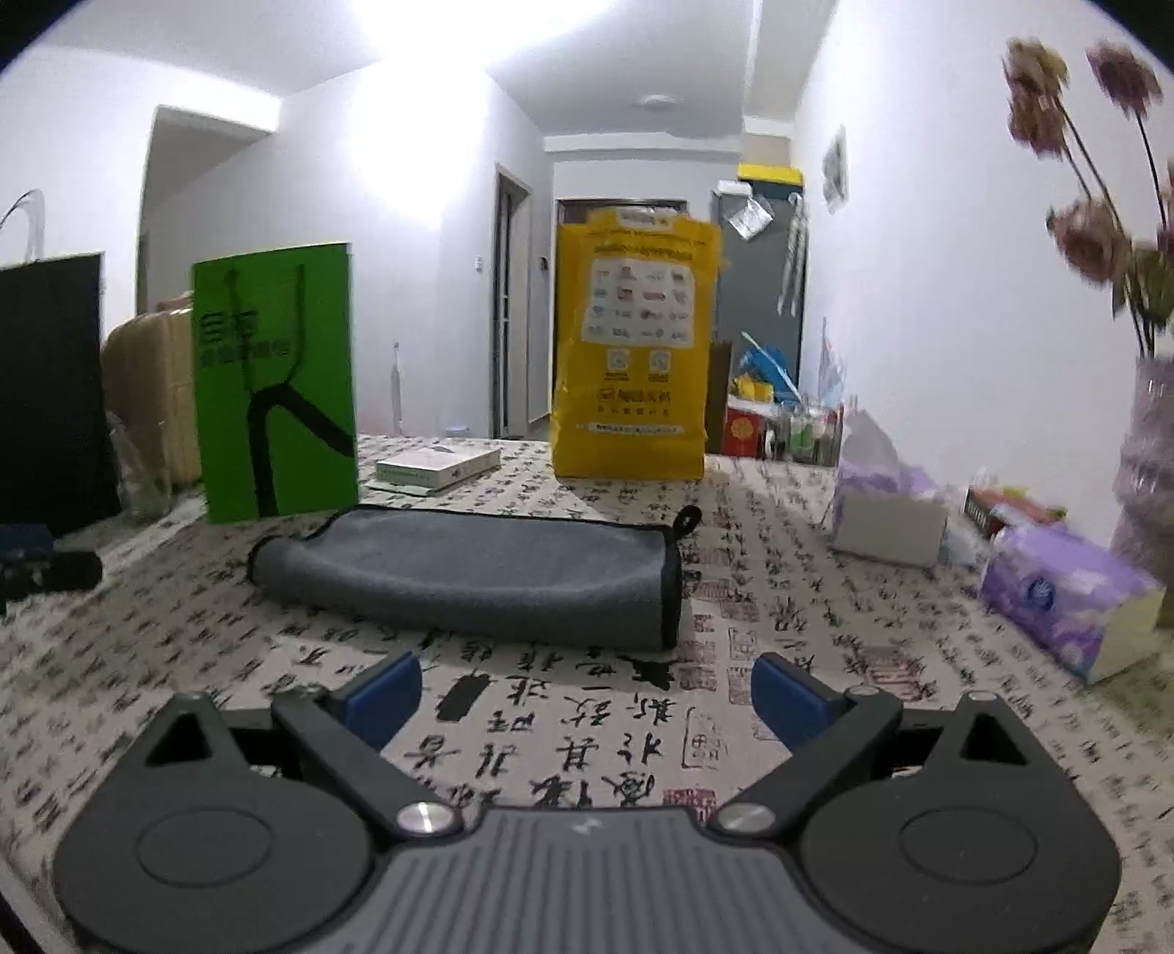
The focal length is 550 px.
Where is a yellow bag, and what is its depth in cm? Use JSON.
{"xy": [637, 273], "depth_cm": 53.2}
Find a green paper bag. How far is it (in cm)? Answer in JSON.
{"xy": [271, 316], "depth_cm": 43.4}
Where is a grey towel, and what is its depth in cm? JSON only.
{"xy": [470, 574], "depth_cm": 35.4}
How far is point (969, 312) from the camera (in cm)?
88.2
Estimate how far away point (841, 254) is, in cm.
195.0
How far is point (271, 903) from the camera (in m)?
0.036
